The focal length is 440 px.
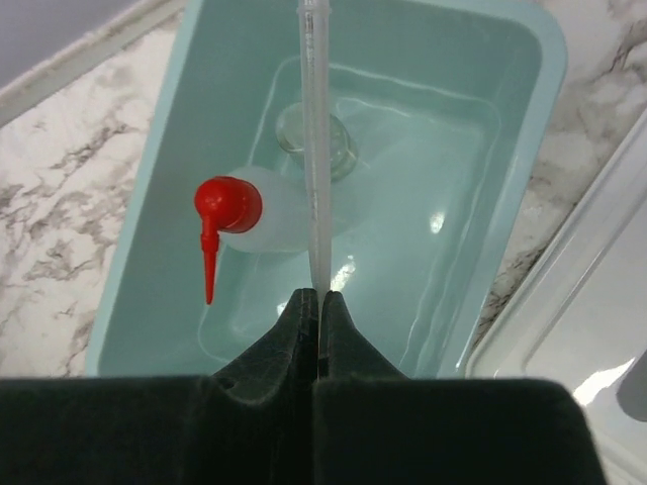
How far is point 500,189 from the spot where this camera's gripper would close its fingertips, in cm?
11.9

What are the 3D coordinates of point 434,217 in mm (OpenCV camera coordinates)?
(91, -20, 356)

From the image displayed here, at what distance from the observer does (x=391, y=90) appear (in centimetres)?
34.4

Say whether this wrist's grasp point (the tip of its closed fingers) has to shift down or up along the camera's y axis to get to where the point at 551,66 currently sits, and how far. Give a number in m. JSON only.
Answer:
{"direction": "up", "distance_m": 0.105}

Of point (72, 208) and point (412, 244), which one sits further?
point (72, 208)

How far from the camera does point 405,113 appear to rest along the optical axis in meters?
0.363

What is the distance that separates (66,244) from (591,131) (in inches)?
19.74

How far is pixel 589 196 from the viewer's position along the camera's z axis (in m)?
0.327

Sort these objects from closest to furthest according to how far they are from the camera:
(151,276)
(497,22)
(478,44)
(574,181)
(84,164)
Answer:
(497,22) → (478,44) → (151,276) → (574,181) → (84,164)

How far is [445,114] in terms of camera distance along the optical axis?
34.9 cm

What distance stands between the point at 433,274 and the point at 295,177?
0.476 ft

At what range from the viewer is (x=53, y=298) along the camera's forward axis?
1.535ft

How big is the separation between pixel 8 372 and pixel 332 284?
1.247 feet

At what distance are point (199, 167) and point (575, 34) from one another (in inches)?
11.94

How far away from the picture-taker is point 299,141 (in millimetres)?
298

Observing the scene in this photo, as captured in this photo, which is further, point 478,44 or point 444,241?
point 444,241

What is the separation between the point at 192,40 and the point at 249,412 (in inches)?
10.47

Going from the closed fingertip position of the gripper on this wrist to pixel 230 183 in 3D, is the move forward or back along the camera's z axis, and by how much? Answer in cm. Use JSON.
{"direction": "forward", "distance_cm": 10.4}

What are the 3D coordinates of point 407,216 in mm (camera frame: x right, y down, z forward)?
(70, -21, 363)

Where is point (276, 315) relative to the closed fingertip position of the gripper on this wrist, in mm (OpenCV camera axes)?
(-41, 46, 245)

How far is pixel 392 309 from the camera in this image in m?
0.365

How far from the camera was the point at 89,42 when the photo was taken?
0.461 meters

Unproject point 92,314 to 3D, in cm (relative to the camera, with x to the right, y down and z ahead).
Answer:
(-23.6, 7.4, 45.4)

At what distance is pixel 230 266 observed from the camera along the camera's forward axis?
381 mm

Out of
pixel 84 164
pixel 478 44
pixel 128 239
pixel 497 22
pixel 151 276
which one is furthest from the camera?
pixel 84 164

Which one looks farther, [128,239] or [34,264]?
[34,264]

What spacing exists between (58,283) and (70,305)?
0.091 feet
